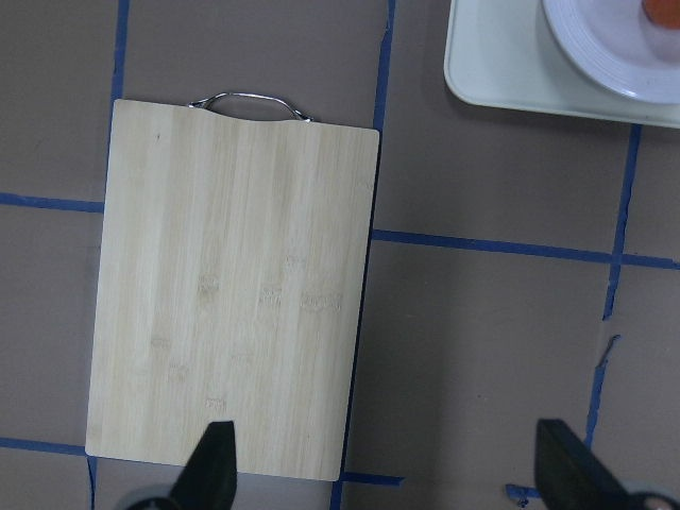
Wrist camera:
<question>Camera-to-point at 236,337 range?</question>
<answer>18 in</answer>
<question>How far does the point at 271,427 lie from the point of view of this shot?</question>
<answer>18 in</answer>
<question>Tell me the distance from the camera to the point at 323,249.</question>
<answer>18 in</answer>
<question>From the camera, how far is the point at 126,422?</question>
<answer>18 in</answer>
